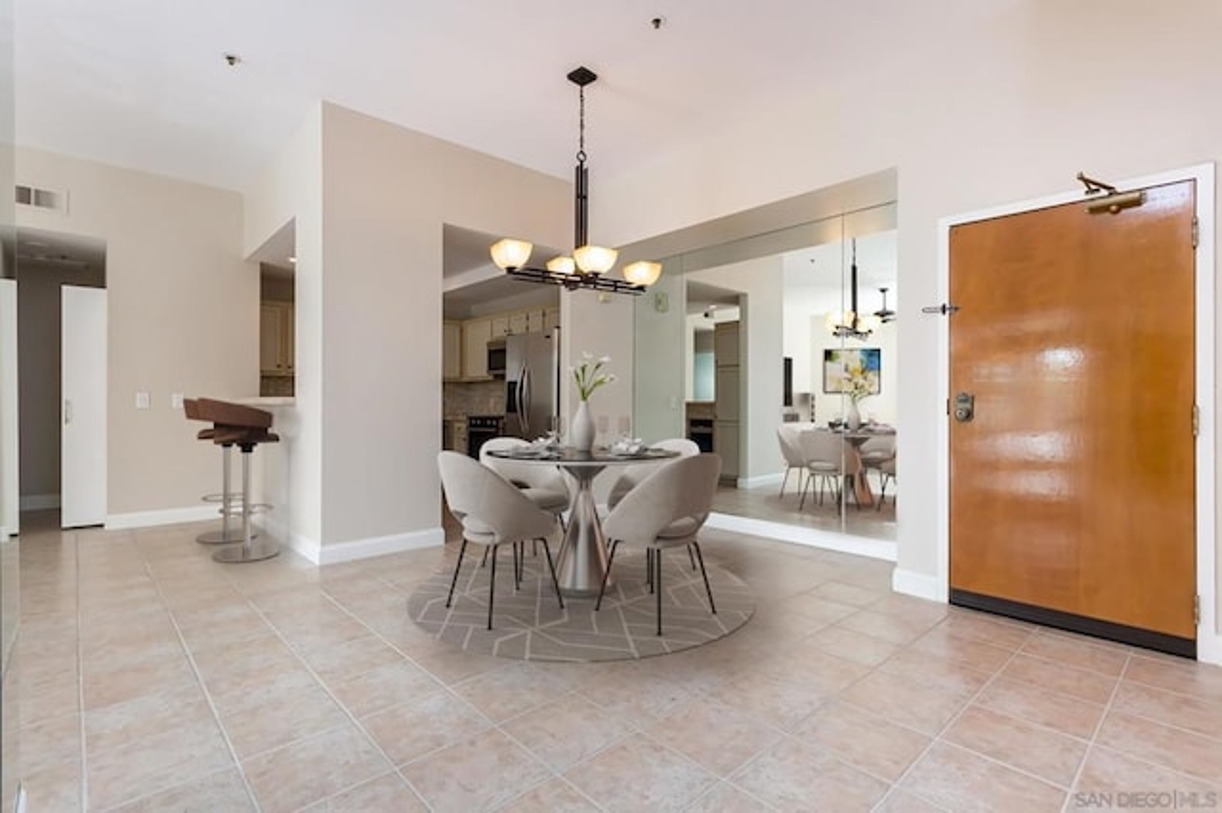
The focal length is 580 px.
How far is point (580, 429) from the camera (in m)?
3.336
